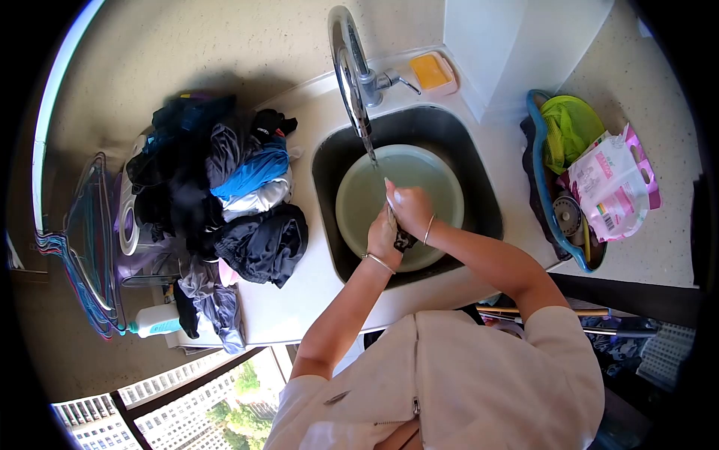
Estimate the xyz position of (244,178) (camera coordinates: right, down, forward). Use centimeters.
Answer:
(-21.4, -10.0, 39.1)

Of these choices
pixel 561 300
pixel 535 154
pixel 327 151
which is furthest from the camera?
pixel 327 151

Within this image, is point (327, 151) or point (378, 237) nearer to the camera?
point (378, 237)

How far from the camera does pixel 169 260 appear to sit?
1.683 feet

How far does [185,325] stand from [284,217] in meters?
0.470

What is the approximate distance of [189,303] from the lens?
19.35 inches

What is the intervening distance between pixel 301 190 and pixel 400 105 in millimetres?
307

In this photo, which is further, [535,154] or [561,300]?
[535,154]

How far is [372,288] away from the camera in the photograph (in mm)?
350

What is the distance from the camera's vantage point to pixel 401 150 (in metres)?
0.559

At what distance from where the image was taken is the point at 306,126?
0.516 m

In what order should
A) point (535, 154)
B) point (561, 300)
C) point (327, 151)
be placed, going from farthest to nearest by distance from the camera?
point (327, 151) > point (535, 154) > point (561, 300)

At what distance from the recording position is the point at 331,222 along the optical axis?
1.907ft

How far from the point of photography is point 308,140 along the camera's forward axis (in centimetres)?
51.2

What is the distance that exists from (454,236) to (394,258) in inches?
4.03

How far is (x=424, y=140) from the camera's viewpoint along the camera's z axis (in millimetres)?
582

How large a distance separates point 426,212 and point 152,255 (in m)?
0.730

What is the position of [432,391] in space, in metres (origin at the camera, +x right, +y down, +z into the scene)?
(0.078, 0.168, 0.189)

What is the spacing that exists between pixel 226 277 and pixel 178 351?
1.479 feet

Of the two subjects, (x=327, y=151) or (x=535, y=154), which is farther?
(x=327, y=151)

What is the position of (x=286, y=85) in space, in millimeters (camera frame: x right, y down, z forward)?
(-175, -357, 459)

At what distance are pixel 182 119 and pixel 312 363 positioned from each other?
486 mm

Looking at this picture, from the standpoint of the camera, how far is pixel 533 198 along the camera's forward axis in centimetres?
37.4
